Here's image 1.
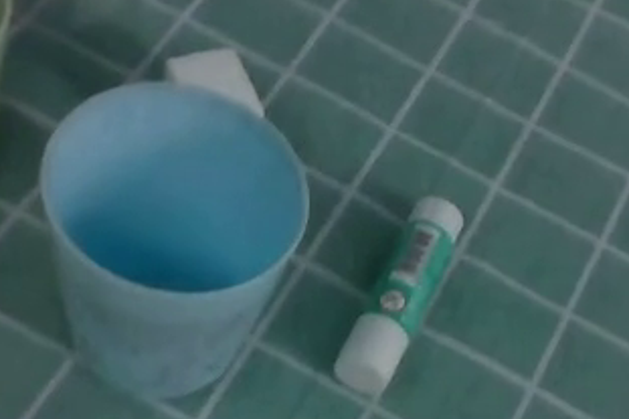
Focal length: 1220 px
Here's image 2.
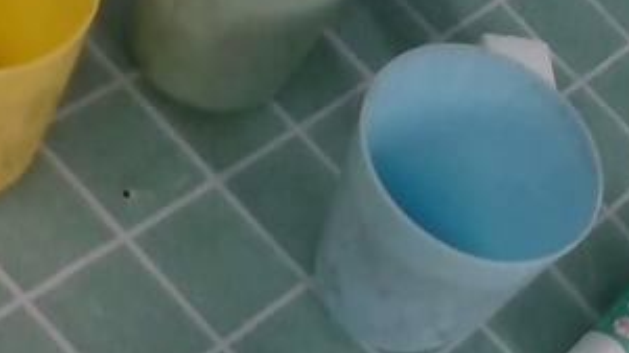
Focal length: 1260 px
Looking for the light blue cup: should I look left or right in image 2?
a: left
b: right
b
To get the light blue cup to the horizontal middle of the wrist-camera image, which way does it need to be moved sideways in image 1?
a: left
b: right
b
